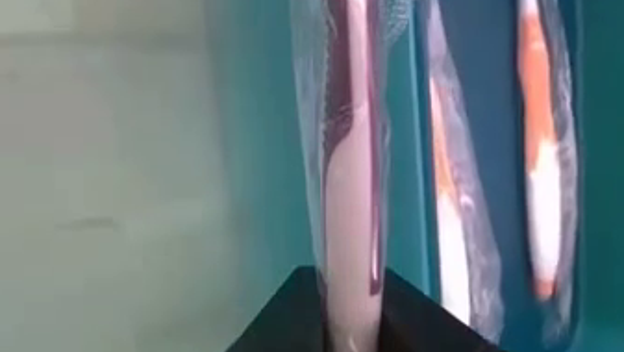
**Find how much deeper pixel (267, 60) is than the wrapped toothbrush at (345, 128) in this image.
Options: 9.2 centimeters | 5.6 centimeters**
9.2 centimeters

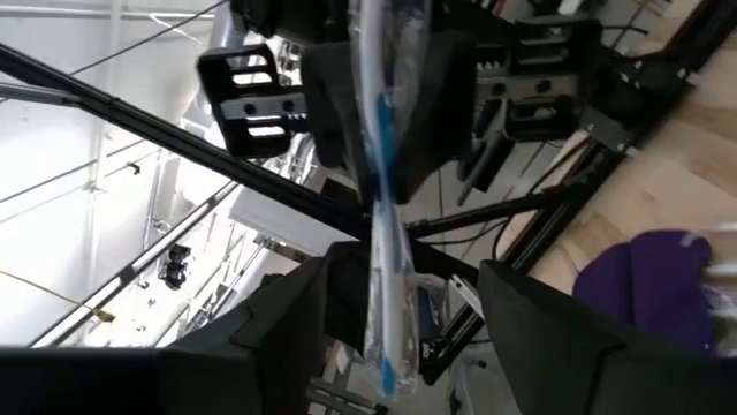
**Find how much deeper pixel (488, 151) is than pixel (407, 306) in this image.
Options: 143.8 centimeters | 258.4 centimeters | 80.1 centimeters**
80.1 centimeters

